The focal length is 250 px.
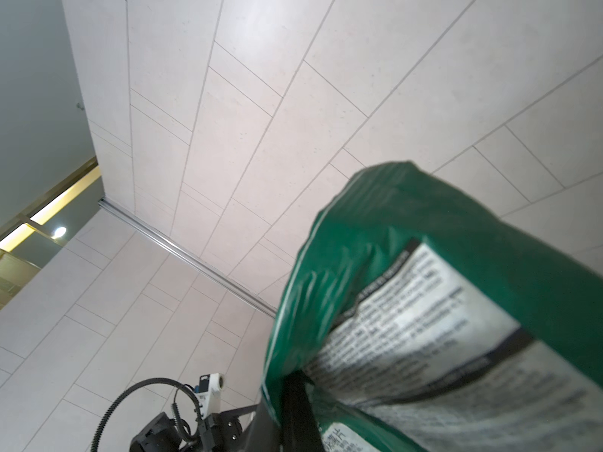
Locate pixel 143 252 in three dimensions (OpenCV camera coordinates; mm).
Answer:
(-551, 86, 838)

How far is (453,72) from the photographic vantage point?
12.68 inches

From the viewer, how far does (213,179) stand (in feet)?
1.953

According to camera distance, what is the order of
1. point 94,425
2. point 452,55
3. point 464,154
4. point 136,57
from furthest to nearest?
point 94,425 → point 136,57 → point 464,154 → point 452,55

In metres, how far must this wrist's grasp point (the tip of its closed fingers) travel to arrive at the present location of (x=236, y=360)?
0.889

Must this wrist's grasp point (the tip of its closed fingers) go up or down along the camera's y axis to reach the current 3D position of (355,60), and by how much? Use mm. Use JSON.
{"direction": "up", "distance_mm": 252}

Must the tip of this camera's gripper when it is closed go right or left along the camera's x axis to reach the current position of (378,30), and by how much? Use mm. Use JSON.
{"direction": "right", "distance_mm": 95}

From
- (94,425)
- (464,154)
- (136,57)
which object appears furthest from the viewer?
(94,425)

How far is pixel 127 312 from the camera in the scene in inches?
29.53

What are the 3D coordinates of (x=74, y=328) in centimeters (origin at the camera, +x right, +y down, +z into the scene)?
(-66.0, 27.7, 66.9)

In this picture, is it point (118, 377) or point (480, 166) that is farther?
point (118, 377)

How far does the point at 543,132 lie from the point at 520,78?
0.075 meters

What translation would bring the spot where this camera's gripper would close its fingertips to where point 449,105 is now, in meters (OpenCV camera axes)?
(0.193, -0.198, 0.256)

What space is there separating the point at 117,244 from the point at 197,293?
1.004 ft

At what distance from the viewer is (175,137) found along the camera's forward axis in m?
0.542

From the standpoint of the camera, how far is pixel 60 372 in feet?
2.028

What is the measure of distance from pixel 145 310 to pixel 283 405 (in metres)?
0.892

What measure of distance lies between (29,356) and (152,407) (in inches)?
13.63

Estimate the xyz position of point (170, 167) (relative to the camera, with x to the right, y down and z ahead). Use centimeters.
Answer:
(-32.9, -13.3, 61.7)

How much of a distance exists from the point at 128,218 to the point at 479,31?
97.9cm

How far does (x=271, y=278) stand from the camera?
32.80 inches

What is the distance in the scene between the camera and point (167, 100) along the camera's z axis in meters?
0.481

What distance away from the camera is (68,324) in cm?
66.6

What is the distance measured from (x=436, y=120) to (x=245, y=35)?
0.281m

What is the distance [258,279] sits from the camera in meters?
0.864

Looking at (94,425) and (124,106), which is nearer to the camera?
(124,106)
